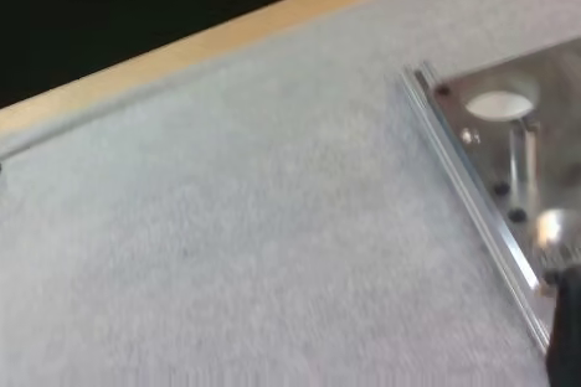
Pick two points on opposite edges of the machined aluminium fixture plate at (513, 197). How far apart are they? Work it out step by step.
Physical size ≈ 18.8 cm
Edge pixels: (495, 65), (544, 348)
Size in the image = √((544 − 495)² + (348 − 65)²) = 287 px
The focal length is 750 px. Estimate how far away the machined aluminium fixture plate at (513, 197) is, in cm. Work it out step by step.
Depth = focal length × physical size / size in the image = 750 × 18.8 / 287 = 49.1 cm
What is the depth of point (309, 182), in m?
0.569
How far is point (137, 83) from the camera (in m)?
0.713
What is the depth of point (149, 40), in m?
1.070
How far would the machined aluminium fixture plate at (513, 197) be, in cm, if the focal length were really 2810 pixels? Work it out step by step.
Depth = focal length × physical size / size in the image = 2810 × 18.8 / 287 = 184.1 cm
